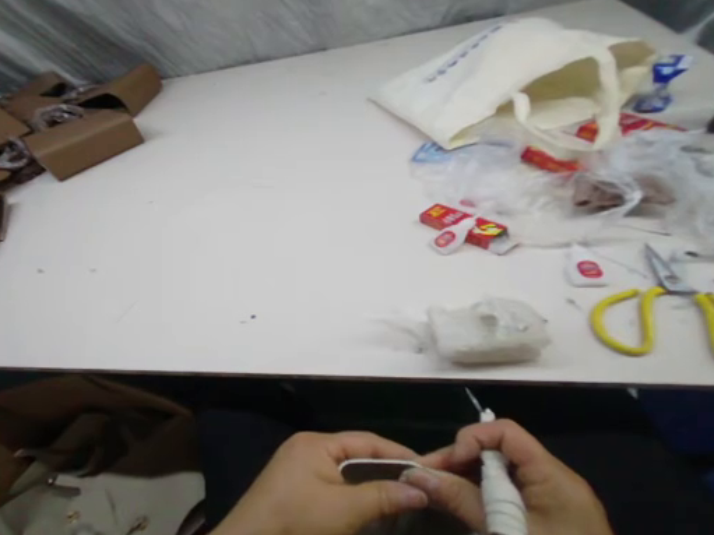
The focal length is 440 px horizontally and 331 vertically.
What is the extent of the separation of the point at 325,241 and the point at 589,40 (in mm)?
558

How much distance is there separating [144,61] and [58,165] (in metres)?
0.67

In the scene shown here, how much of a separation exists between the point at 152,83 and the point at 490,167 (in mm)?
1111

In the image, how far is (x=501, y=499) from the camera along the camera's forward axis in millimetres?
280

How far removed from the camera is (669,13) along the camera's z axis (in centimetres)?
112.3

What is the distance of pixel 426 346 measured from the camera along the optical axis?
48.4 cm

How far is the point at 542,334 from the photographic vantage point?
1.437 feet

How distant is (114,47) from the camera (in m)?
1.20

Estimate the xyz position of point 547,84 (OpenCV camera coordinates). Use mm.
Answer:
(328, -434, 796)

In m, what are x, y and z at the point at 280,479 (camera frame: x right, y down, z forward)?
(-0.052, 0.177, 0.303)

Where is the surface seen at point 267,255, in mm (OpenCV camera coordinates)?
(-129, -26, 614)

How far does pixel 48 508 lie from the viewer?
0.82m

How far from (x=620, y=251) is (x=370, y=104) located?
618 mm

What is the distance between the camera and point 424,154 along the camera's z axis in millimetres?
740

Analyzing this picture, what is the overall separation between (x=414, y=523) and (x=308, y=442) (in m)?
0.15

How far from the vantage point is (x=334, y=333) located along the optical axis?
518mm

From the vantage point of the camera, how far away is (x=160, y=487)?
787mm
